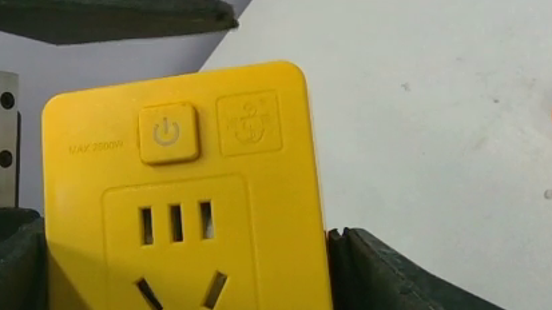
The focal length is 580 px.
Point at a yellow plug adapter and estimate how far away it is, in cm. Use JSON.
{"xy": [182, 213], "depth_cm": 11.7}
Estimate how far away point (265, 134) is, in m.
0.117
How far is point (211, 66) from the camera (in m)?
0.631
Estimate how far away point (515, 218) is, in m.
0.365
